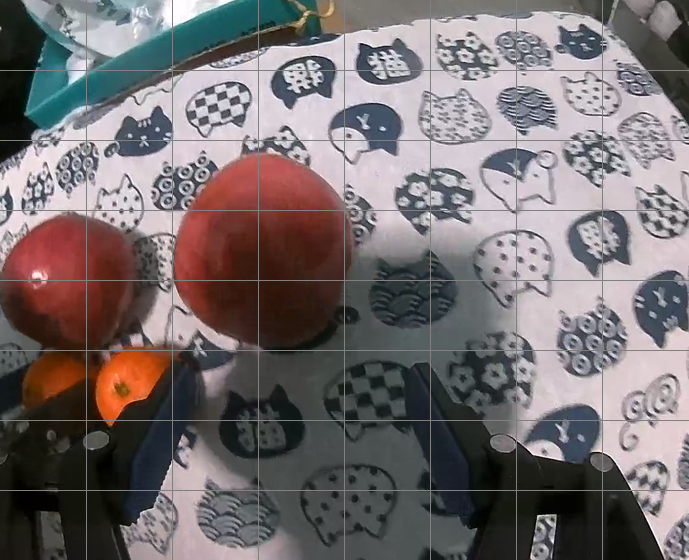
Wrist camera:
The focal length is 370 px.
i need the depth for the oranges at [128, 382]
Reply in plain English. 12.4 cm or so.
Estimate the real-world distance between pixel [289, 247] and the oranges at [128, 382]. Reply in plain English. About 8.5 cm apart.
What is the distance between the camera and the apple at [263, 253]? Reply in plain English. Estimated at 10.9 cm.
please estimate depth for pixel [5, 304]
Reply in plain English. It's about 11.9 cm away.
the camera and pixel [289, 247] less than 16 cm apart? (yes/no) yes
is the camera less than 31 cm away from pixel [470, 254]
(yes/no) yes
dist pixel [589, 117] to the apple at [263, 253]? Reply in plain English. Roughly 20.6 cm in a straight line.
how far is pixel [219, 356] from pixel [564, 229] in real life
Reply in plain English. Somewhere around 18.1 cm.
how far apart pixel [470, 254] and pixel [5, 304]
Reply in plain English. The distance is about 22.3 cm.
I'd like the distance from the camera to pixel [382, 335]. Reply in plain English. It's roughly 16.2 cm from the lens.
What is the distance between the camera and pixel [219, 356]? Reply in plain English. Around 16.4 cm.
